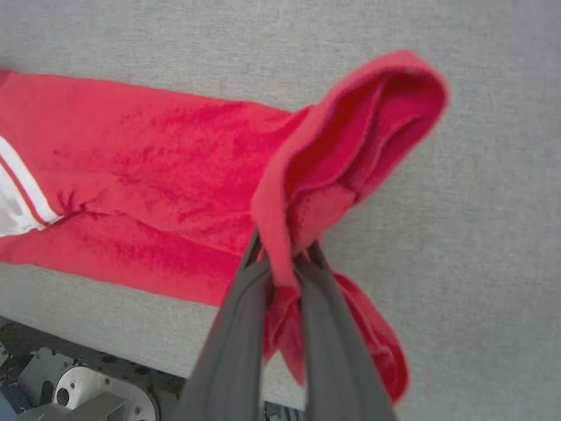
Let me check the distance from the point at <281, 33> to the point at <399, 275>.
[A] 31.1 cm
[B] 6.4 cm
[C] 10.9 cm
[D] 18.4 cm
D

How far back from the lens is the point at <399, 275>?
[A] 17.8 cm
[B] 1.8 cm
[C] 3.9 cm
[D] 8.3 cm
A

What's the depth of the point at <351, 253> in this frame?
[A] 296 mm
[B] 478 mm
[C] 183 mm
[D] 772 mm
C

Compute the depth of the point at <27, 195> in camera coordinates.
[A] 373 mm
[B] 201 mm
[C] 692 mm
B

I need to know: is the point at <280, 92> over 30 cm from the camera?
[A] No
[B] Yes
A

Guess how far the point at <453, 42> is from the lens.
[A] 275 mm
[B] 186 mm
B

